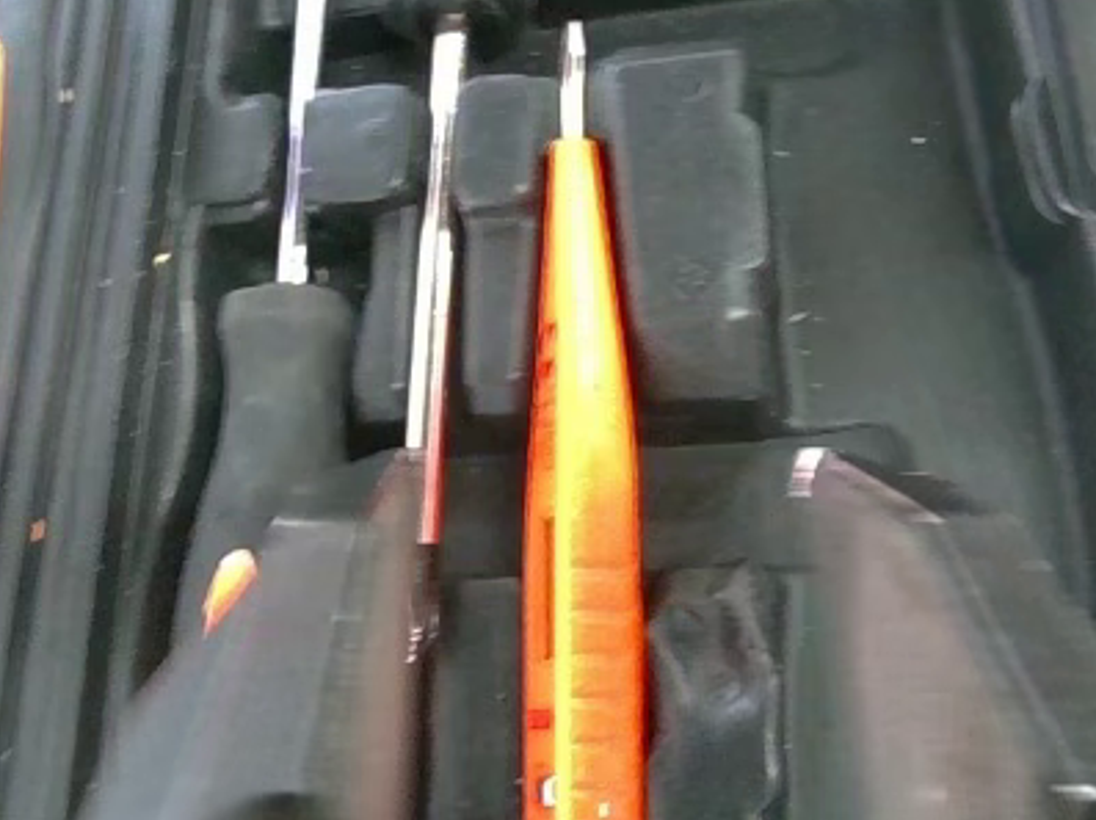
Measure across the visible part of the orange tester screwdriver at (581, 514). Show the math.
True span ≈ 1.4 cm
Edges: (528, 514), (639, 514)
Span in pixels = 639 − 528 = 111 px
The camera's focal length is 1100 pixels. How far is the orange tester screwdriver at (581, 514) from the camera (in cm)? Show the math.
Depth = focal length × true span ÷ span in pixels = 1100 × 1.4 ÷ 111 = 13.9 cm
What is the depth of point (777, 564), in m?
0.132
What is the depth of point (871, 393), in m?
0.137
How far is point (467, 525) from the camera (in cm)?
14.6
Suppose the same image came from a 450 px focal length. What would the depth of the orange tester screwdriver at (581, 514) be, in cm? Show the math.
Depth = focal length × true span ÷ span in pixels = 450 × 1.4 ÷ 111 = 5.7 cm
